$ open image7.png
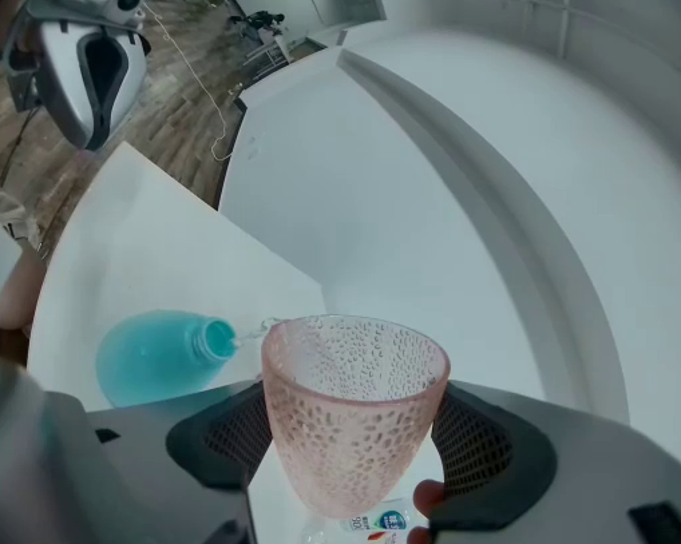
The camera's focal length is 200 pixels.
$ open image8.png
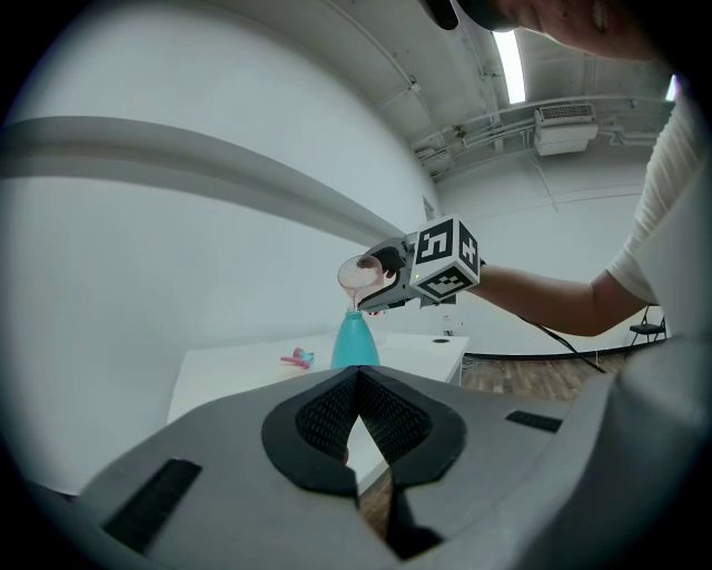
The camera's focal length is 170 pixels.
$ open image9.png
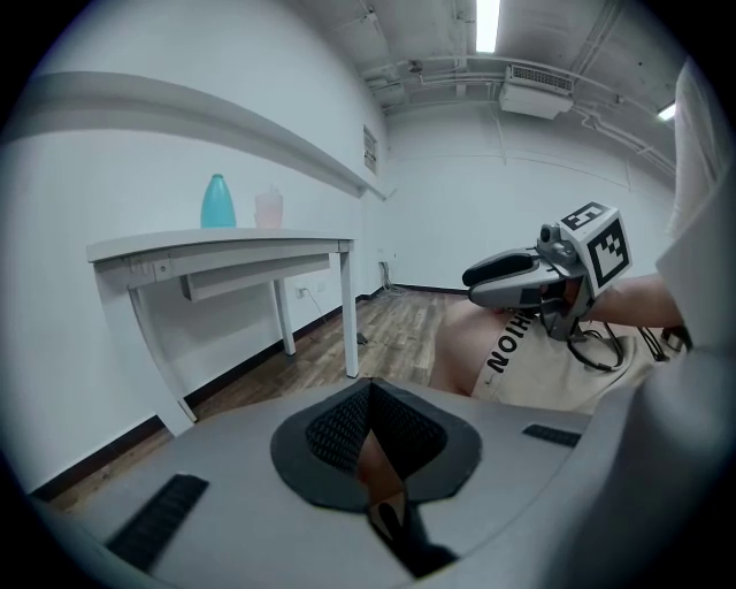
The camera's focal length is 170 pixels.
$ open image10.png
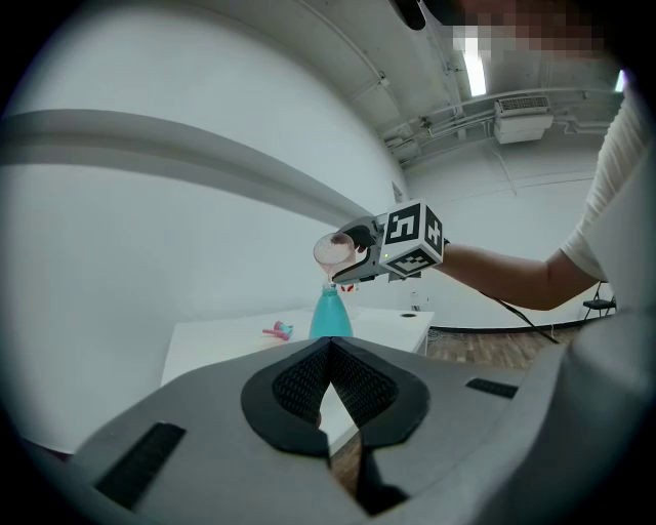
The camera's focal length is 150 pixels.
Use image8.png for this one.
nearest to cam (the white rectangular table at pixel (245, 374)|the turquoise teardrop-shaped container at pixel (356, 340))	The turquoise teardrop-shaped container.
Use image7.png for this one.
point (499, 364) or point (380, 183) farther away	Point (380, 183).
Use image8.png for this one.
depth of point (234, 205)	56.2 cm.
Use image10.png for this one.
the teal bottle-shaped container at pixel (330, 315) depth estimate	22.6 cm.
